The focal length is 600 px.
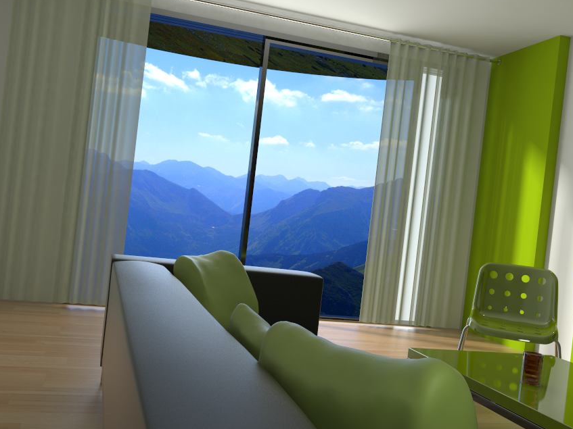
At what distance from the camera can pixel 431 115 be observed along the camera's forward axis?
5.54 m

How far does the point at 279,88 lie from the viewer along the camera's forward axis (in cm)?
1154

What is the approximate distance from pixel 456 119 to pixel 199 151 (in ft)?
21.3

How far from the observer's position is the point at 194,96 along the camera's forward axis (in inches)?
441

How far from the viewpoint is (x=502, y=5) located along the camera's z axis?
14.8 ft

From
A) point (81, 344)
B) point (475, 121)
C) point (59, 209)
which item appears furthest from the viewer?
point (475, 121)

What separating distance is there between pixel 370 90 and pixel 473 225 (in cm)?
611

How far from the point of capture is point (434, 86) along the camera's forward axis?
5.54 metres

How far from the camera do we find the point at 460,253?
18.6 ft

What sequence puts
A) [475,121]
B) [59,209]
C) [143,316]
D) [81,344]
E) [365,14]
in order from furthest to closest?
[475,121]
[365,14]
[59,209]
[81,344]
[143,316]

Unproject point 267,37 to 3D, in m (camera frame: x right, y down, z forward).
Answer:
(-0.17, -1.54, 5.23)

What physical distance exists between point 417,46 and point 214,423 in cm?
521

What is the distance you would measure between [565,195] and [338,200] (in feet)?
22.0

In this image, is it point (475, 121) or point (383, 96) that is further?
point (383, 96)

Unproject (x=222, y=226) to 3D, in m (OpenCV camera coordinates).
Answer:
(-1.23, 0.23, 11.40)

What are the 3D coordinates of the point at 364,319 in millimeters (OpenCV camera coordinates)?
(704, 949, 5411)

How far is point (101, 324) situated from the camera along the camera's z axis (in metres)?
4.15

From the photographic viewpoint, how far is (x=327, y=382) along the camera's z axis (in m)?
0.93

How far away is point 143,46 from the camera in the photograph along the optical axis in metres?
4.75

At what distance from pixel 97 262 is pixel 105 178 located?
670mm

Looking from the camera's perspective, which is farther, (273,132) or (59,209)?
(273,132)

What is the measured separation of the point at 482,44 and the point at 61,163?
3782 millimetres
